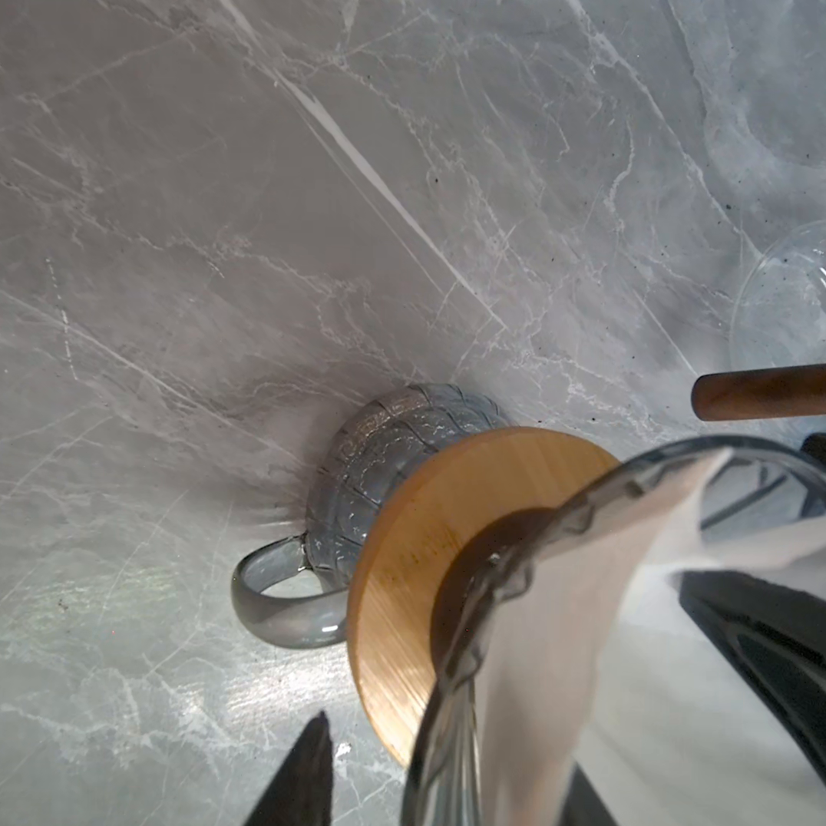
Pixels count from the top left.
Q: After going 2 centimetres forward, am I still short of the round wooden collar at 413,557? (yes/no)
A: yes
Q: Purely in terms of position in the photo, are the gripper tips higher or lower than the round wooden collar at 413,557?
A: lower
